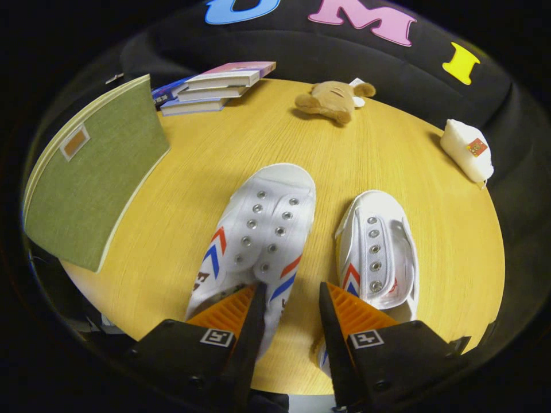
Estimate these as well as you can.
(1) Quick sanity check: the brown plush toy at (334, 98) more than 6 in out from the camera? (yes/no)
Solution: yes
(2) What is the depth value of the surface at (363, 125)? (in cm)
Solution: Roughly 35.4 cm from the viewpoint.
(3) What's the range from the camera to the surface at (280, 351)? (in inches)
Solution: It's roughly 5.4 in from the lens.
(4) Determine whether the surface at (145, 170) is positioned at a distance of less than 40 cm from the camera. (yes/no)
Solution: yes
